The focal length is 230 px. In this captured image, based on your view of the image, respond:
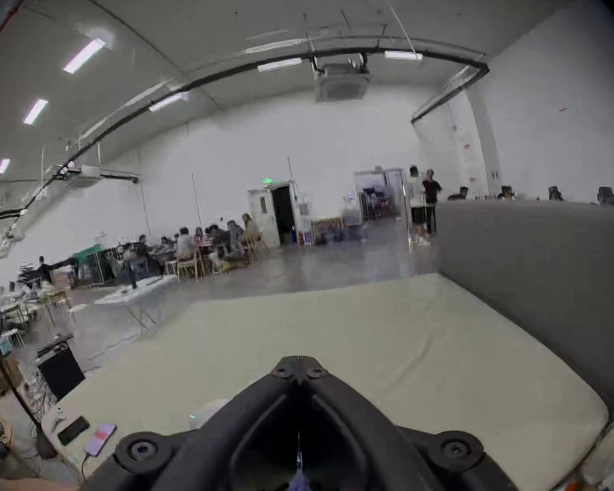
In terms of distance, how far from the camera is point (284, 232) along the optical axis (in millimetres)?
7973

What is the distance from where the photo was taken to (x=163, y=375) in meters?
0.712

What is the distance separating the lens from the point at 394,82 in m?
6.452

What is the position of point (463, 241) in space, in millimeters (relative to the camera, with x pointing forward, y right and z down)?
(1068, 871, -35)

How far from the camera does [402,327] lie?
879 millimetres

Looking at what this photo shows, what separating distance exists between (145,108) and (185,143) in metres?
4.532

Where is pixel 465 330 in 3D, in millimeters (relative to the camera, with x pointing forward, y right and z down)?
(733, 653, 333)

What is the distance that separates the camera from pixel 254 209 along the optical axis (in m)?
7.414

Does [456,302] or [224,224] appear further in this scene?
[224,224]

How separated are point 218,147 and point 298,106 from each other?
10.253 ft

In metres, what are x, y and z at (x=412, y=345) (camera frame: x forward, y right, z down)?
(0.743, 0.404, 0.372)

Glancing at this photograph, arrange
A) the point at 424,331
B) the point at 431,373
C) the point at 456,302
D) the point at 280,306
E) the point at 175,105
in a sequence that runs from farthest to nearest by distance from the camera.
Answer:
1. the point at 175,105
2. the point at 280,306
3. the point at 456,302
4. the point at 424,331
5. the point at 431,373

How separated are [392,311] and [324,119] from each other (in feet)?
24.184

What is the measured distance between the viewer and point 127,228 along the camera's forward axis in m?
7.611

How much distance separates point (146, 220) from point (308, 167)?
6647 millimetres

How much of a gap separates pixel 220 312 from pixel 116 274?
6789 mm

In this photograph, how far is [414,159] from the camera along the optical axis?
6863mm

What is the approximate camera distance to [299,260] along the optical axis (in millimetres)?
5142

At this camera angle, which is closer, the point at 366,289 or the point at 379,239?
the point at 366,289

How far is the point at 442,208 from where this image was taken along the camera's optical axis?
1.261m

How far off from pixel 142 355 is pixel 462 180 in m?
9.331

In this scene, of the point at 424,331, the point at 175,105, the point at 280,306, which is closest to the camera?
the point at 424,331

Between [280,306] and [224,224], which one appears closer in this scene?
[280,306]
